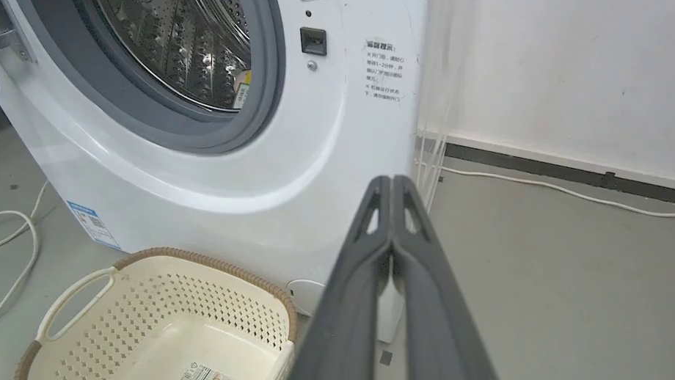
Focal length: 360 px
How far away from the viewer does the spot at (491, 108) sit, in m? 0.79 meters or so.
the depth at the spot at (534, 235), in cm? 72 centimeters or so.
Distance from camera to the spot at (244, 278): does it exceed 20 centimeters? yes
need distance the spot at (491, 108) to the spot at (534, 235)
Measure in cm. That's roughly 30 centimeters.
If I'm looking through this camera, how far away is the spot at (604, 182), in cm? I'd estimate 77 centimeters.
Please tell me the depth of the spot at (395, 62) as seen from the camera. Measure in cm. I'd estimate 26 centimeters.
